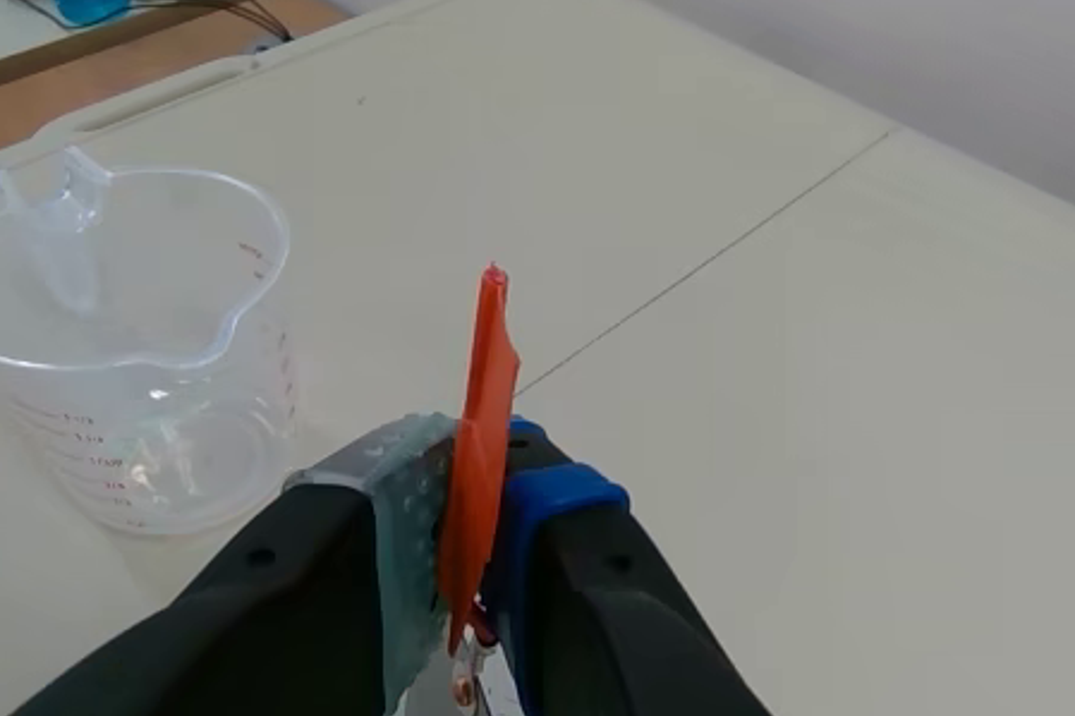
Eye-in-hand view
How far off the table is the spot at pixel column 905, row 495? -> 0.0 cm.
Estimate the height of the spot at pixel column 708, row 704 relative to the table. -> 20.2 cm.
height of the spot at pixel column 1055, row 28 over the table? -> 1.9 cm.
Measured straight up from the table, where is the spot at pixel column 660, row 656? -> 19.9 cm.
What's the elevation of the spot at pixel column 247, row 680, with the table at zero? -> 19.2 cm.
